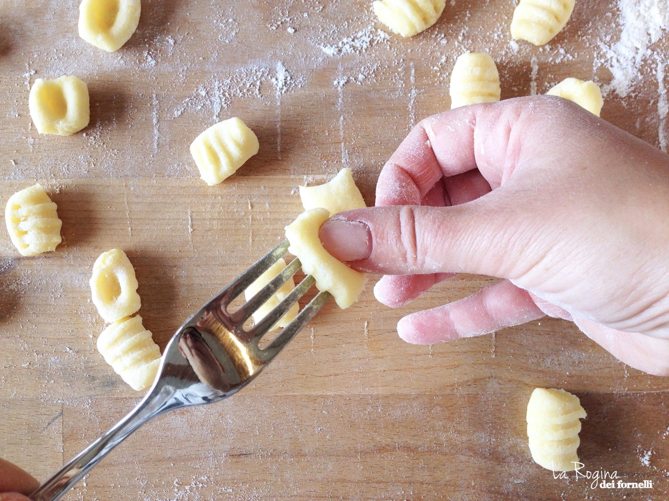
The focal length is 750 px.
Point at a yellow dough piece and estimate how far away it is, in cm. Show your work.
Location: (322, 259)
Endpoints: (296, 219), (353, 303)
Apparent span = sqrt((353 - 296)**2 + (303 - 219)**2) = 102 px
Actual span ~ 3.1 cm
Depth = focal length * actual span / apparent span = 750 * 3.1 / 102 = 22.8 cm
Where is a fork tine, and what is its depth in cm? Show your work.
Location: (265, 293)
Endpoints: (233, 322), (300, 262)
Apparent span = sqrt((300 - 233)**2 + (322 - 262)**2) = 90 px
Actual span ~ 2.8 cm
Depth = focal length * actual span / apparent span = 750 * 2.8 / 90 = 23.3 cm
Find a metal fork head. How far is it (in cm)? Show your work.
Location: (227, 339)
Endpoints: (150, 391), (310, 275)
Apparent span = sqrt((310 - 150)**2 + (391 - 275)**2) = 198 px
Actual span ~ 6.1 cm
Depth = focal length * actual span / apparent span = 750 * 6.1 / 198 = 23.1 cm
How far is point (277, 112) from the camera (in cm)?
29.0
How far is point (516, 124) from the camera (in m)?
0.24
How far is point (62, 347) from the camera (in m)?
0.29
